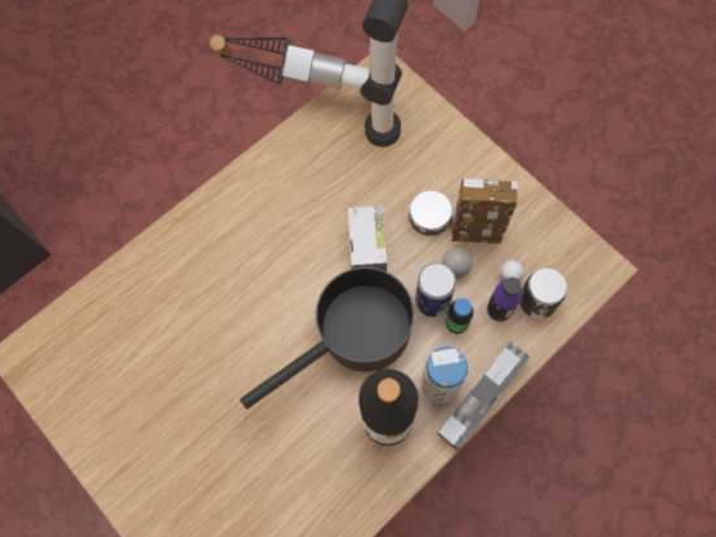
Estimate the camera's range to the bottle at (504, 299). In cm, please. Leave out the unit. 121
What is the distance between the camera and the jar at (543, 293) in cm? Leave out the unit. 123
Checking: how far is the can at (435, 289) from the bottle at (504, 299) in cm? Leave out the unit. 12
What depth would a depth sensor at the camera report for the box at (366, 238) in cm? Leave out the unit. 130
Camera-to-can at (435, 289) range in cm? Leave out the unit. 121
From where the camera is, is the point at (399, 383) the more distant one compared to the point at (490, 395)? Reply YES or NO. NO
